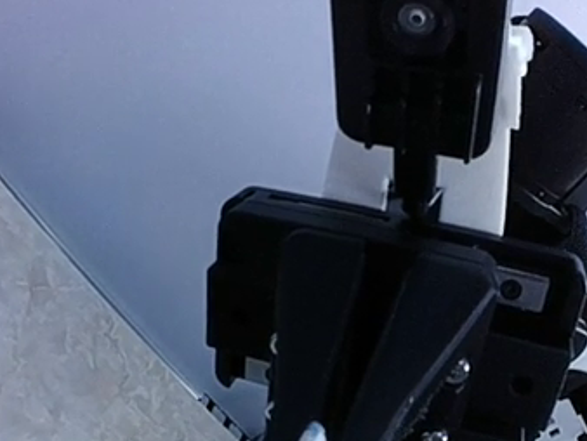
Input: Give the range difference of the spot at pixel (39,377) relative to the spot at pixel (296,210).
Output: 12.7 in
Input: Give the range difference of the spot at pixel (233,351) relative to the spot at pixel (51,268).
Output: -15.9 in
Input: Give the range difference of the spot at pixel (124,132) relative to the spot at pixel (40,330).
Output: 4.9 in
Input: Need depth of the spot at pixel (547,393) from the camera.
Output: 5.9 in
